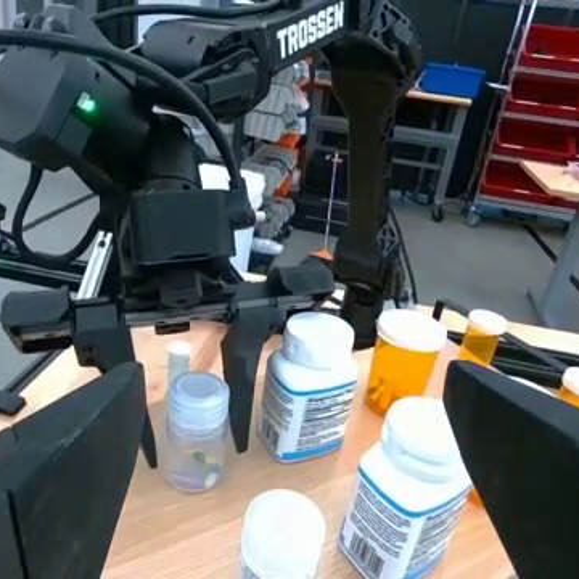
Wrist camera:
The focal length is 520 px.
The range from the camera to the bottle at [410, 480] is 22.0 cm.
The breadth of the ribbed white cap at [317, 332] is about 3.8 cm.
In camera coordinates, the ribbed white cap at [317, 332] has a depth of 29.0 cm.
